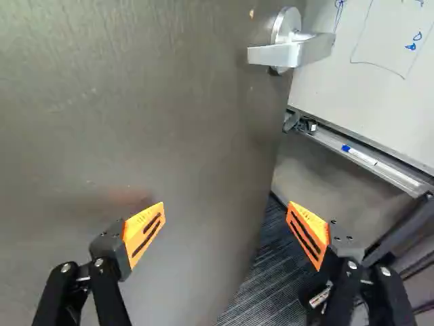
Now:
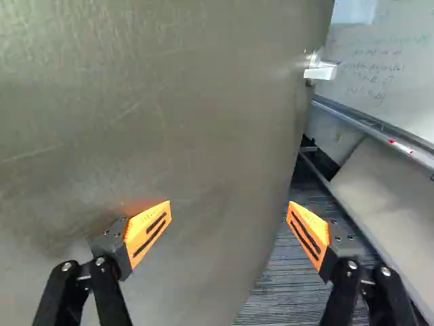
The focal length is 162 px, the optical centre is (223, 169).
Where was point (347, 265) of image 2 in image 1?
on the gripper
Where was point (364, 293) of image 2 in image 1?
on the gripper
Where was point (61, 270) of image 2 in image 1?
on the gripper
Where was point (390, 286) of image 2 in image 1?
on the gripper
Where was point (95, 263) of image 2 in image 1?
on the gripper
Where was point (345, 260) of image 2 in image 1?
on the gripper
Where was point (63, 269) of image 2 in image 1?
on the gripper
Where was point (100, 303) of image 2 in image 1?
on the gripper
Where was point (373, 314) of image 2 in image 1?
on the gripper
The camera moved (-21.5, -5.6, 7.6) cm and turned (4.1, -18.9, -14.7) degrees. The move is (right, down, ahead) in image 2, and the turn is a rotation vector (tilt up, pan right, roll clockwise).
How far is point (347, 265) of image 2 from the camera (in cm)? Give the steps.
In image 1: it moves with the camera, so can't triangulate
Depth: about 10.2 cm
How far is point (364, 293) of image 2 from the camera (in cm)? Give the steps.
In image 1: it moves with the camera, so can't triangulate
Depth: about 10.5 cm
